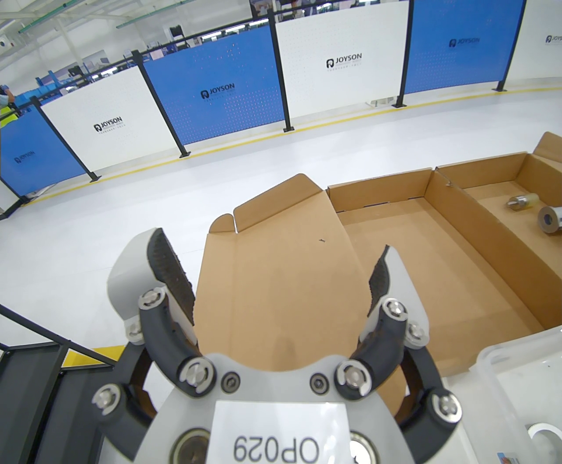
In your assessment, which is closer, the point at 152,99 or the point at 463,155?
the point at 463,155

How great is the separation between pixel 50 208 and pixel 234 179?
2.42m

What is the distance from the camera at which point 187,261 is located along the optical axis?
1.41m

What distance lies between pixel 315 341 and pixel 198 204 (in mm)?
1836

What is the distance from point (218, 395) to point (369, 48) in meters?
3.16

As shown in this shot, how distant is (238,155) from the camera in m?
2.42

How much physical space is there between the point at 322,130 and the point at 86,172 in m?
3.12

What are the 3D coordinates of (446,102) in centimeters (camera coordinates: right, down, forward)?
(212.6, -165.2, 241.1)

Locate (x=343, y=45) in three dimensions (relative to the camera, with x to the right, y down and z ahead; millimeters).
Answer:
(744, -2051, 2128)

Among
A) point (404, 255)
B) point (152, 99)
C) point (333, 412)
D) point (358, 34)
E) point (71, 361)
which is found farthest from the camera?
point (152, 99)

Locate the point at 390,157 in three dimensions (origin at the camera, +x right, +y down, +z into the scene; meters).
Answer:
(1.020, -0.693, 1.804)

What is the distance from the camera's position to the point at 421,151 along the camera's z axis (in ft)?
5.85

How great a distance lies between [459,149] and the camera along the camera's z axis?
5.565ft

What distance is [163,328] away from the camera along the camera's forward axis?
0.07 meters

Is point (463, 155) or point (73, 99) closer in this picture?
point (463, 155)

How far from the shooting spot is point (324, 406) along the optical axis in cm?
5.2

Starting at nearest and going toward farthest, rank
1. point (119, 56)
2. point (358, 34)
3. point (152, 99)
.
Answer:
point (358, 34) < point (152, 99) < point (119, 56)

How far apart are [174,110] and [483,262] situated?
120.90 inches

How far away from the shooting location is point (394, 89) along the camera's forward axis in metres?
2.48

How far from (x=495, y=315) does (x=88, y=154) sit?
3800mm

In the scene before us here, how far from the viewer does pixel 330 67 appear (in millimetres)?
2276

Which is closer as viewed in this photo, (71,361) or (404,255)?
(404,255)

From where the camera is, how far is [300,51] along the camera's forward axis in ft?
7.06
